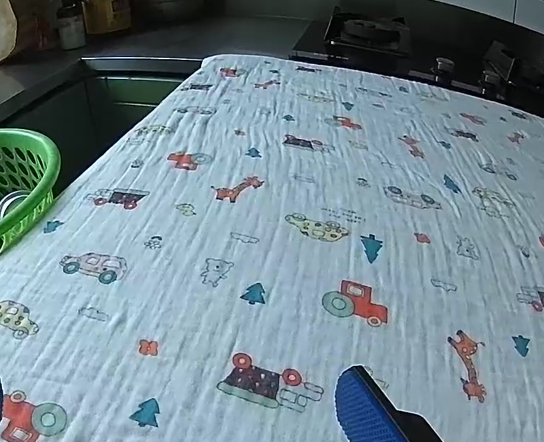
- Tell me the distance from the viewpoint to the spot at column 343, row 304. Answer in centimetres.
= 27.2
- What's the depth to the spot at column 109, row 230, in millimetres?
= 315
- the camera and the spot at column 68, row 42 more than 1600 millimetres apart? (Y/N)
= N
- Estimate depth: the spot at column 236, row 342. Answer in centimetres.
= 24.2
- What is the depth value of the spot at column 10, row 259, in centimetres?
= 28.0
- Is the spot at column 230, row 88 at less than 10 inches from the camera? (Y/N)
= N
